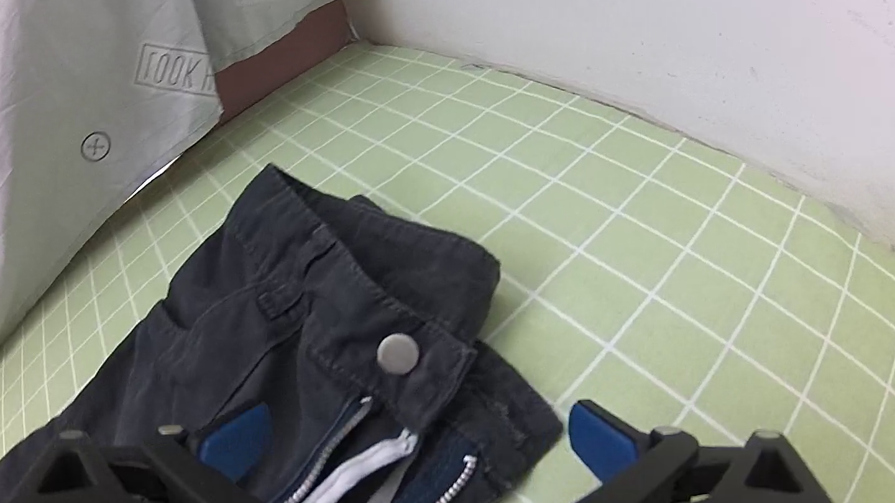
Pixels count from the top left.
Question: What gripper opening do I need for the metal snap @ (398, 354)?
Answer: Maybe 1.7 centimetres.

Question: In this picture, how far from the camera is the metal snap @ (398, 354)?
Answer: Estimated at 18.4 centimetres.

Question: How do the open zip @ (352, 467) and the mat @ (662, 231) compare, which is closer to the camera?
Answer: Pretty sure it's the open zip.

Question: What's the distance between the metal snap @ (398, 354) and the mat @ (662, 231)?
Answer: It's about 16.1 centimetres.

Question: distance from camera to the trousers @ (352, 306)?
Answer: Approximately 18.8 centimetres.

